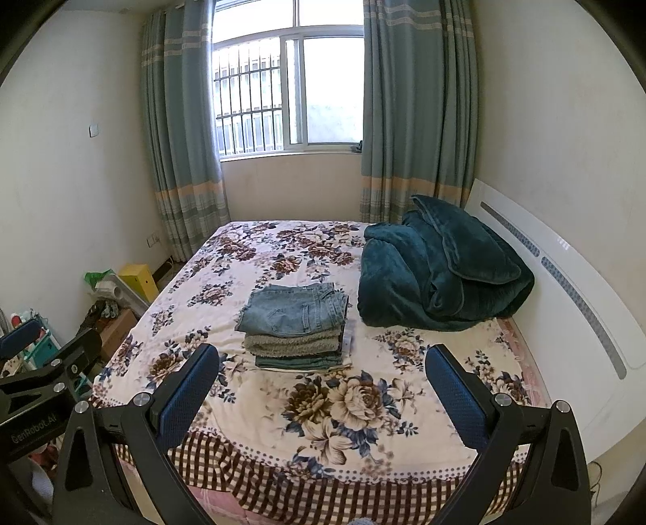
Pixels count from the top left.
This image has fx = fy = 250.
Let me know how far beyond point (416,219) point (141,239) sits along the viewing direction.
2.0 ft more distance.
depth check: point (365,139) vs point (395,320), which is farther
point (365,139)
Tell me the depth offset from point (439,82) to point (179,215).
By about 3.1 ft.
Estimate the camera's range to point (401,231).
About 4.4 ft from the camera.
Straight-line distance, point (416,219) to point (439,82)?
3.9 ft or so.
